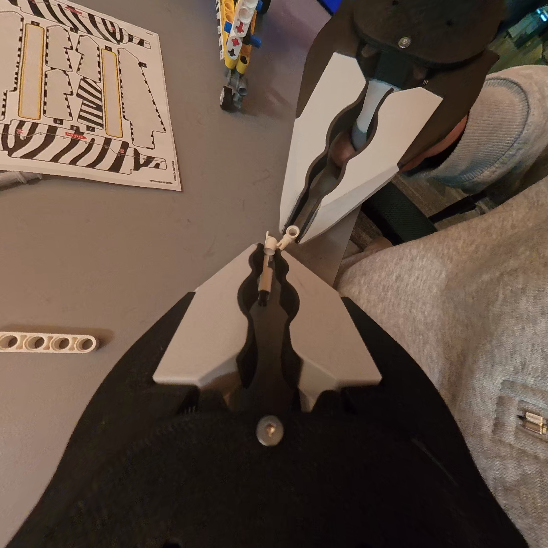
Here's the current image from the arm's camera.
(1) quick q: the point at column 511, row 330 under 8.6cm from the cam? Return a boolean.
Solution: false
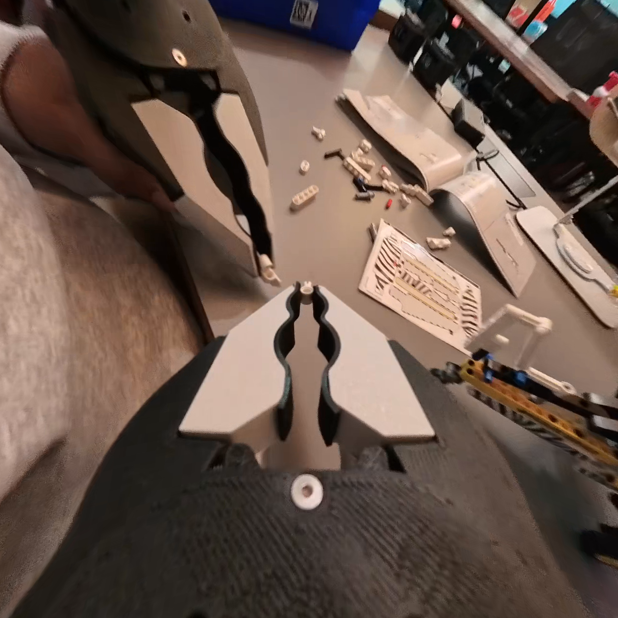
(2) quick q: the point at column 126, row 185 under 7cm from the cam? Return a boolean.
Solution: false
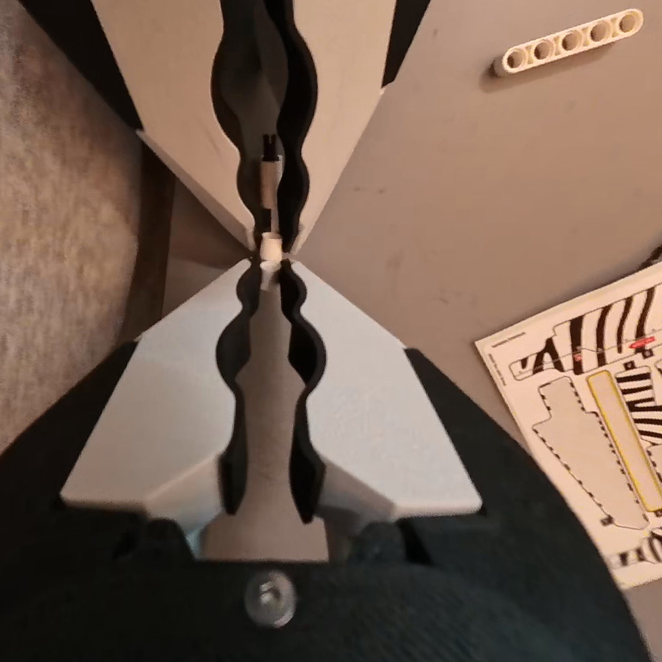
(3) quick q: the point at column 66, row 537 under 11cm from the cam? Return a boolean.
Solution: true
